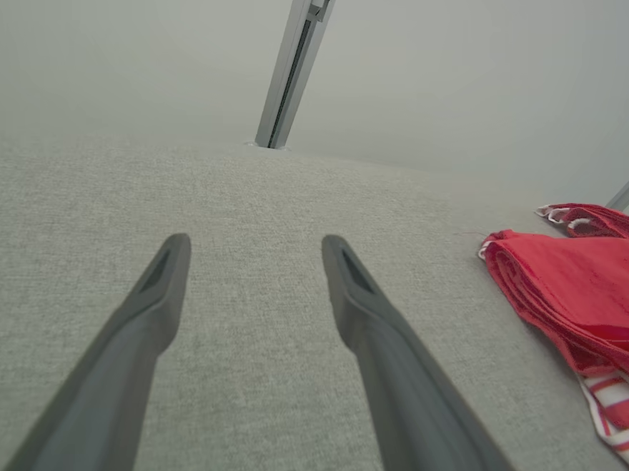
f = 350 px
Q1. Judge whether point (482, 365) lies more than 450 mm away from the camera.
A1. No.

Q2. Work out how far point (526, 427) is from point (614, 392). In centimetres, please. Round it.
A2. Somewhere around 7 cm.

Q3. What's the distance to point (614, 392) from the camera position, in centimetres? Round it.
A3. Maybe 21 cm.

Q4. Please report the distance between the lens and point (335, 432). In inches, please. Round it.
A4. Estimated at 6 in.

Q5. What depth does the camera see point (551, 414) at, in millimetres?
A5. Looks like 195 mm.

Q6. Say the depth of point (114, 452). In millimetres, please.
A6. Its depth is about 55 mm.

